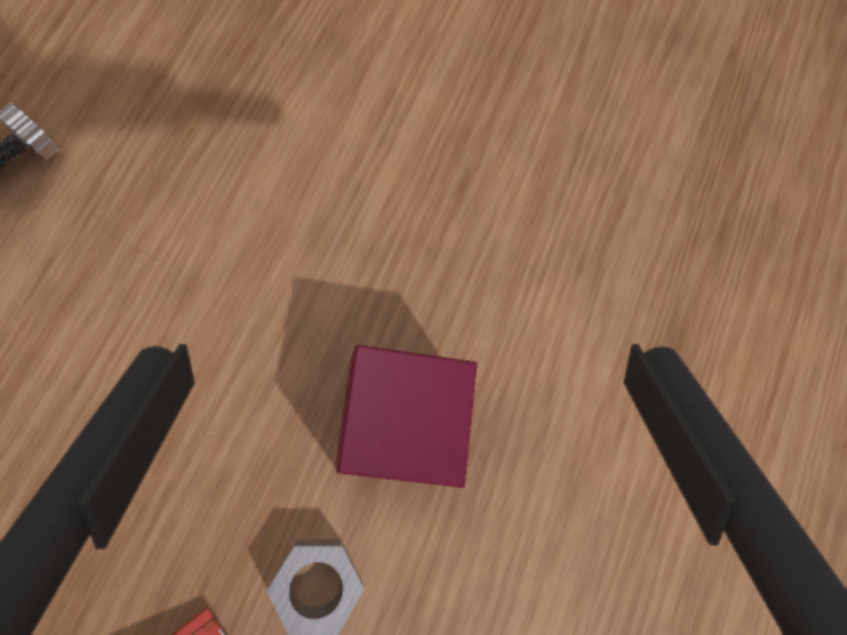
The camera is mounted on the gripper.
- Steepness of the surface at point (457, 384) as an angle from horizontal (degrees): 0 degrees
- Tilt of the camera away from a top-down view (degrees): 15 degrees
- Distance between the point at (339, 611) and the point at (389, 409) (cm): 8 centimetres
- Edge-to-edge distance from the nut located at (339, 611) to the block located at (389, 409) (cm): 3 centimetres
